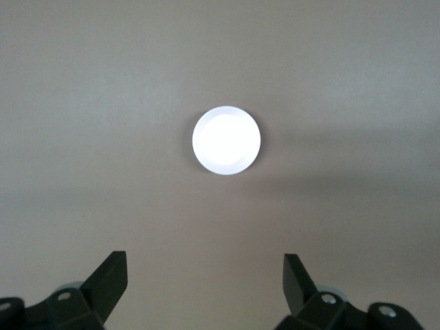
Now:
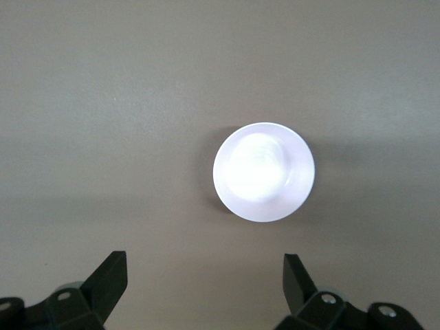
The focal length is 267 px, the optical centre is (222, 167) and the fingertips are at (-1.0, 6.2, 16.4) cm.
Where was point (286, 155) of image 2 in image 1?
[244, 130]
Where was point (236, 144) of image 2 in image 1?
[207, 124]
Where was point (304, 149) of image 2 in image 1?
[255, 126]
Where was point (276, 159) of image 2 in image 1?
[238, 133]
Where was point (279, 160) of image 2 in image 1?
[240, 134]
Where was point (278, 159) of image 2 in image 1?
[239, 133]
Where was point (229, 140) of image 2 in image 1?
[201, 121]
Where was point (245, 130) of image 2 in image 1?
[213, 113]
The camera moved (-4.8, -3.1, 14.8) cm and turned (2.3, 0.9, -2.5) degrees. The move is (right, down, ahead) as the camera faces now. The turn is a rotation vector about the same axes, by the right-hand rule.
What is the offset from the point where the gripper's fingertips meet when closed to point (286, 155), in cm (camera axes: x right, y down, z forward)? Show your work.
Same point in image 1: (244, 130)
Lens distortion: small
Without the rotation = (244, 130) rotated by (-2.3, -0.9, 2.5) degrees = (241, 142)
Parallax in x = 241 − 286 = -45 px
Pixels from centre = 241 − 222 = 19 px
Depth = (focal length × move right − pixels from centre × move ahead) ÷ parallax = (267 × (-4.8) − 19 × 14.8) ÷ (-45) = (-1281.6 − 281.2) ÷ (-45) = -1562.8 ÷ (-45) = 34.7 cm
Right of the camera = (x − centre x) × depth ÷ focal length = (286 − 222) × 34.7 ÷ 267 = 8.3 cm
Down from the camera = (y − centre y) × depth ÷ focal length = (155 − 167) × 34.7 ÷ 267 = -1.6 cm
Offset = (right, down, depth) − fingertips = (8.3, -1.6, 34.7) − (-1.0, 6.2, 16.4) = (9.3, -7.8, 18.3) cm
If I closed now, would that point be between the fingertips? no
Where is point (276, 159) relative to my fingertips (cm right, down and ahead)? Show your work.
Same point in image 1: (238, 133)
Lens distortion: small
Without the rotation = (238, 133) rotated by (-2.3, -0.9, 2.5) degrees = (235, 144)
Parallax in x = 235 − 276 = -41 px
Pixels from centre = 235 − 222 = 13 px
Depth = (focal length × move right − pixels from centre × move ahead) ÷ parallax = (267 × (-4.8) − 13 × 14.8) ÷ (-41) = (-1281.6 − 192.4) ÷ (-41) = -1474 ÷ (-41) = 36.0 cm
Right of the camera = (x − centre x) × depth ÷ focal length = (276 − 222) × 36.0 ÷ 267 = 7.3 cm
Down from the camera = (y − centre y) × depth ÷ focal length = (159 − 167) × 36.0 ÷ 267 = -1.1 cm
Offset = (right, down, depth) − fingertips = (7.3, -1.1, 36.0) − (-1.0, 6.2, 16.4) = (8.3, -7.3, 19.6) cm
If I closed now, would that point be between the fingertips? no
